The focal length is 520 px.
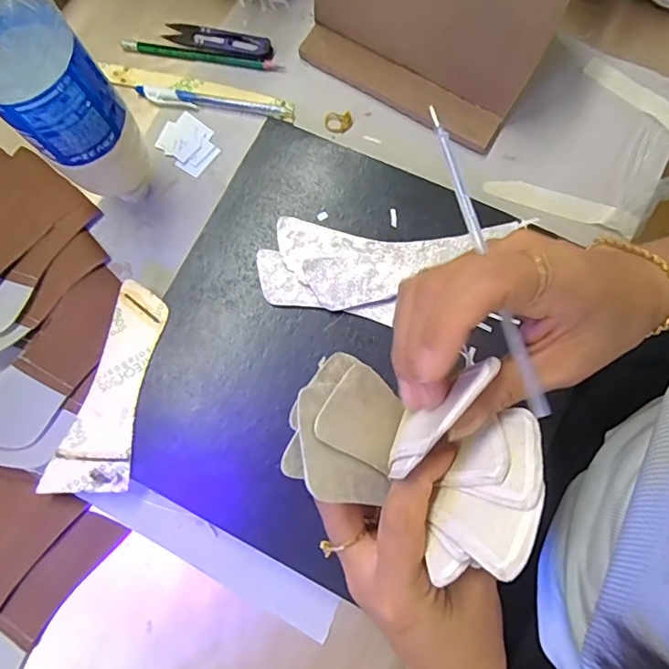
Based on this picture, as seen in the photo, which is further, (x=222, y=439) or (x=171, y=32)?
(x=171, y=32)

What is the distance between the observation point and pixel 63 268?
421mm

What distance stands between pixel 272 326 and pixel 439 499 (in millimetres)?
208

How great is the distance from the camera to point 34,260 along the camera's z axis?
1.375 ft

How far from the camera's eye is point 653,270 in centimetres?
24.4

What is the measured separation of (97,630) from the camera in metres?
0.372

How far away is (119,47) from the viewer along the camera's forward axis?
1.514 ft

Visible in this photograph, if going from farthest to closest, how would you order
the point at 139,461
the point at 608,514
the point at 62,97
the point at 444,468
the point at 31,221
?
the point at 31,221
the point at 139,461
the point at 608,514
the point at 62,97
the point at 444,468

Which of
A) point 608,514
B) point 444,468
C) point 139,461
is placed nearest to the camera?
point 444,468

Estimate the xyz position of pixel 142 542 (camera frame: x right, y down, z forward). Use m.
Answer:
(-0.144, 0.155, 0.386)

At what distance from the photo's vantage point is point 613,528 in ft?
1.058

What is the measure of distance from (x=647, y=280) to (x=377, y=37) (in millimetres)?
311

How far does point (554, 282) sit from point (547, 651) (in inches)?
12.54

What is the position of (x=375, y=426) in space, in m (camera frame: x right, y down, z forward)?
(0.019, 0.042, 0.235)

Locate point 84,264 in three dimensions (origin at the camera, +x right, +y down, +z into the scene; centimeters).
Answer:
(-20.5, -5.7, 42.4)

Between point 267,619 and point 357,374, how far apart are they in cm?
24.1

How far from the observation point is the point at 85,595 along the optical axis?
37.8cm

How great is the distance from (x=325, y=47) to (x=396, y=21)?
0.069 m

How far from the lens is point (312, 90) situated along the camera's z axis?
45.2 centimetres

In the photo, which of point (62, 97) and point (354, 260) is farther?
point (354, 260)

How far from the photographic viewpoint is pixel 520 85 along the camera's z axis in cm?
41.6

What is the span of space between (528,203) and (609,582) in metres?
0.295

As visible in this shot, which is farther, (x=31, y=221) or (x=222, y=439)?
(x=31, y=221)
